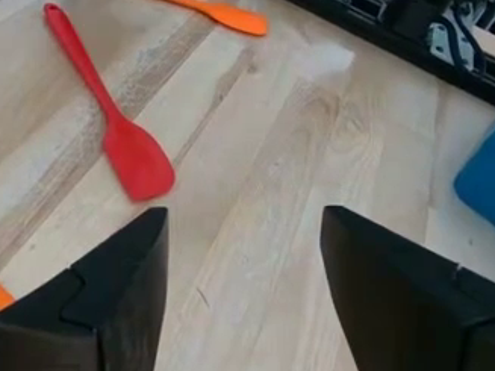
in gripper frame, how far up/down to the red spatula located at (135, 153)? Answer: You'd move 2.8 inches down.
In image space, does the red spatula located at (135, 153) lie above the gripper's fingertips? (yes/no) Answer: Yes.
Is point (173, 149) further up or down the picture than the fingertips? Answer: Point (173, 149) is further up in the picture.
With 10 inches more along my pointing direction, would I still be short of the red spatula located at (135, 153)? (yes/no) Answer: no
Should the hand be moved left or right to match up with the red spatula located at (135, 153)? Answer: For the red spatula located at (135, 153), it's left.
